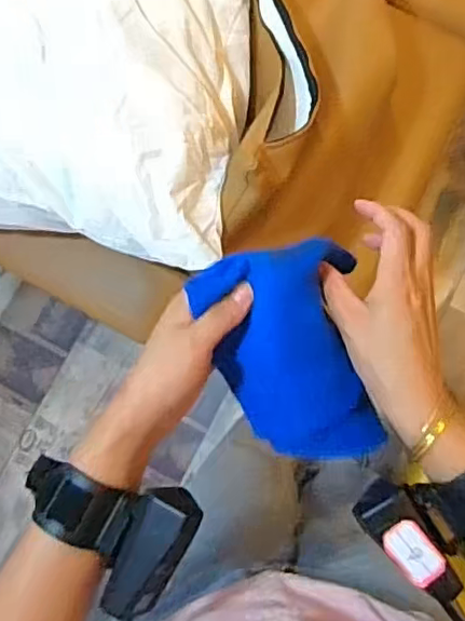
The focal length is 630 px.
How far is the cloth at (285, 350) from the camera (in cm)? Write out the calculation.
Endpoints: (264, 250), (303, 461)
True span ≈ 14.0 cm
Span in the image = √((303 − 264)² + (461 − 250)²) = 215 px
Distance from the camera = focal length × true span ÷ span in the image = 630 × 14.0 ÷ 215 = 41.0 cm
